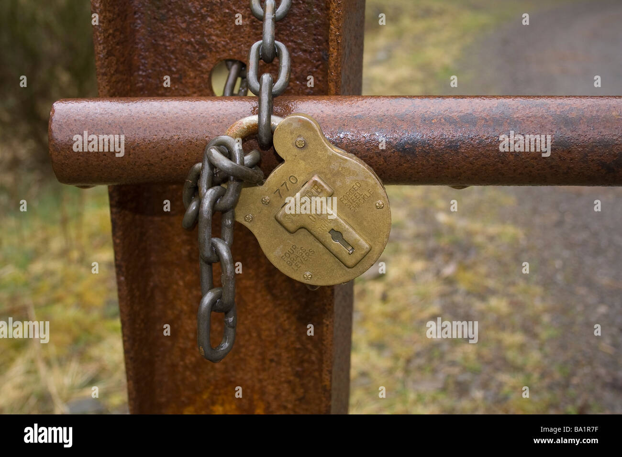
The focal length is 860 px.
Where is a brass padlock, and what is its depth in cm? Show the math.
Location: (317, 208)
Edge pixels: (280, 122), (348, 280)
Size in pixels = sqrt((348 - 280)^2 + (280 - 122)^2) = 172 px
Real size ≈ 8.6 cm
Depth = focal length * real size / size in pixels = 860 * 8.6 / 172 = 43.0 cm
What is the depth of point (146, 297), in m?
0.55
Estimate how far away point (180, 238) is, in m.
0.54
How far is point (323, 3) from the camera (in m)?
0.49
